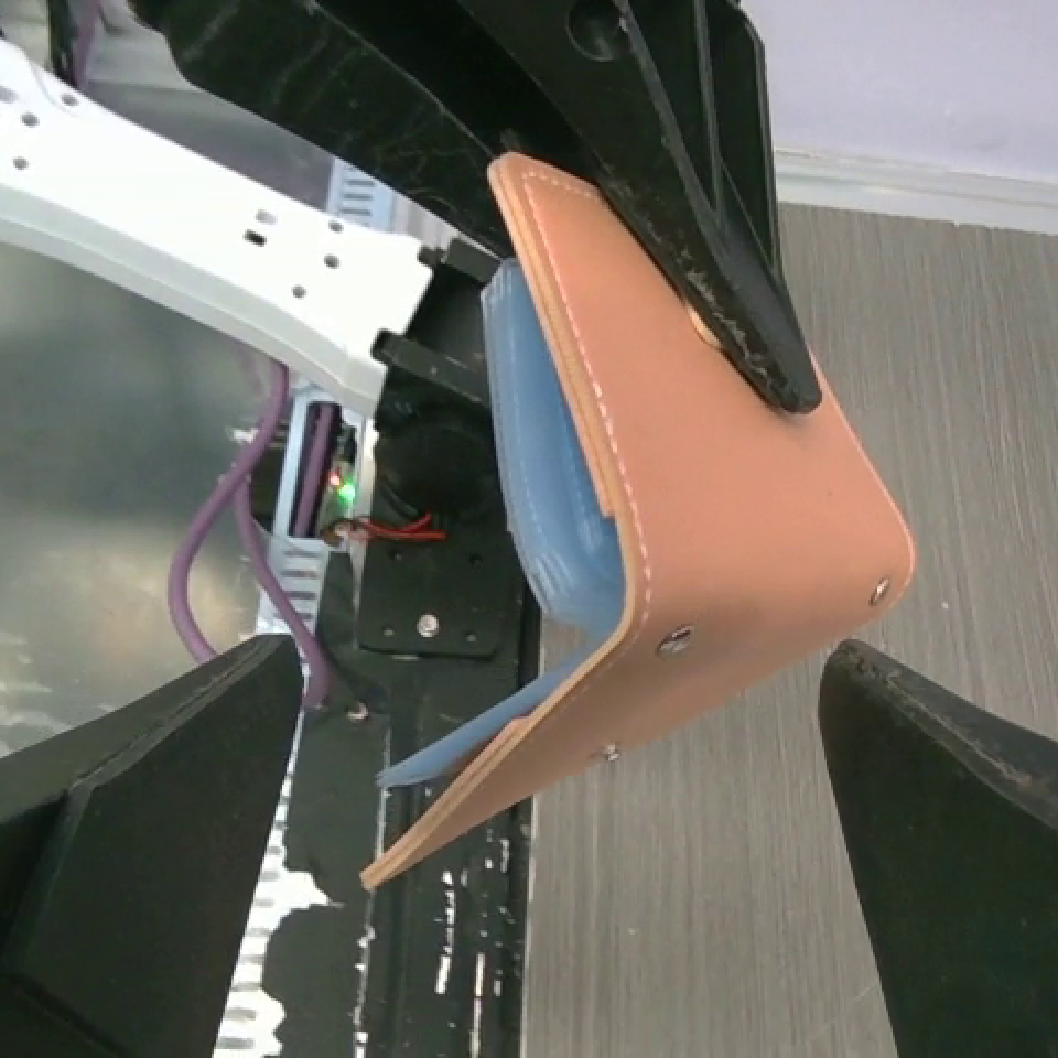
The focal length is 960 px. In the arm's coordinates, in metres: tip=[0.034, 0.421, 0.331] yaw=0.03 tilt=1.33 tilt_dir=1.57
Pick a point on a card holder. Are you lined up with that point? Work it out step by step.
Card holder: at (741, 497)
Where the gripper would land if it went straight down: (470, 881)
Offset right in the picture: about 0.031 m
Offset up in the picture: about 0.026 m
Picture right, in the arm's axes = (cos(yaw), sin(yaw)) = (cos(0.03), sin(0.03)) = (1.000, 0.030)
Picture up, in the arm's axes = (-sin(yaw), cos(yaw)) = (-0.030, 1.000)
Move = offset right * picture right + offset up * picture up = 0.031 * (1.000, 0.030) + 0.026 * (-0.030, 1.000) = (0.030, 0.027) m
Target = tip + move = (0.034, 0.421) + (0.030, 0.027) = (0.064, 0.448) m
Length of the move = sqrt(0.030^2 + 0.027^2) = 0.040 m
Lined up (within 0.02 m)? 0.040 >= 0.02, so no
